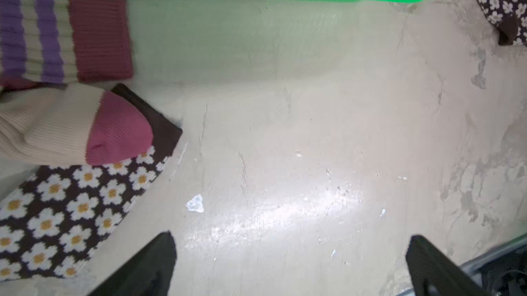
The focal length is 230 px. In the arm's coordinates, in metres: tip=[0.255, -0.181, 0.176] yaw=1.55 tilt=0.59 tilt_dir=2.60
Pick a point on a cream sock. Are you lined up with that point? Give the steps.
Cream sock: at (48, 125)
Spot straight below the gripper: (251, 172)
Error right in the image ≈ -0.153 m
Error up in the image ≈ 0.047 m
Image right, in the arm's axes = (cos(yaw), sin(yaw)) = (cos(1.55), sin(1.55)) = (0.021, 1.000)
Image up, in the arm's axes = (-sin(yaw), cos(yaw)) = (-1.000, 0.021)
Move = error right * image right + error up * image up = -0.153 * (0.021, 1.000) + 0.047 * (-1.000, 0.021) = (-0.050, -0.152) m
Goal = tip + move = (0.255, -0.181) + (-0.050, -0.152) = (0.205, -0.333) m
Distance to move = sqrt((-0.050)^2 + (-0.152)^2) = 0.160 m
Lined up (within 0.02 m)? 0.160 >= 0.02, so no
